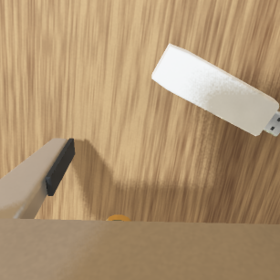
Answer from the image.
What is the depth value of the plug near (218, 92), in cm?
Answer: 9.3 centimetres
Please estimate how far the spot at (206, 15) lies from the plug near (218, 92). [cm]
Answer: 2.4 centimetres
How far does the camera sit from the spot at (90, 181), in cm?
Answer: 12.0 centimetres
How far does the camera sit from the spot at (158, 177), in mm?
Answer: 117 millimetres
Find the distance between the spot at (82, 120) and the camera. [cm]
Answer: 10.8 centimetres
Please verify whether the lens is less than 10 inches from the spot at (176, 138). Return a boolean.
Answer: true
